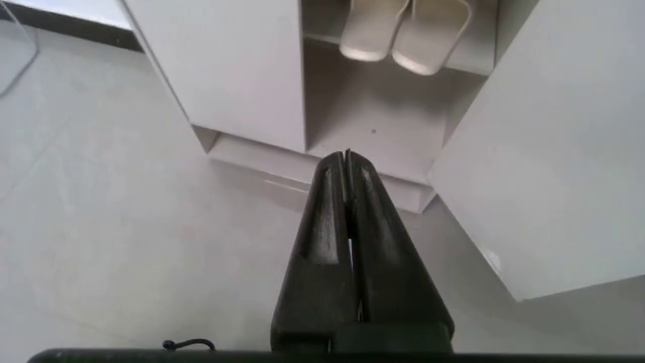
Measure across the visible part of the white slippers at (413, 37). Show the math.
True size ≈ 18.9 cm
Endpoints: (342, 37), (460, 37)
Apparent size = 460 − 342 = 118 px
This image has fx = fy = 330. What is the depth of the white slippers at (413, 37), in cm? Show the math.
Distance from the camera = focal length × true size ÷ apparent size = 330 × 18.9 ÷ 118 = 52.9 cm
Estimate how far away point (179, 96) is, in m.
0.658
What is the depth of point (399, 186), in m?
0.852
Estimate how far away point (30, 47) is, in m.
1.080
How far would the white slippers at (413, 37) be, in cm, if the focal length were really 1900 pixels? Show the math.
Distance from the camera = focal length × true size ÷ apparent size = 1900 × 18.9 ÷ 118 = 304.3 cm
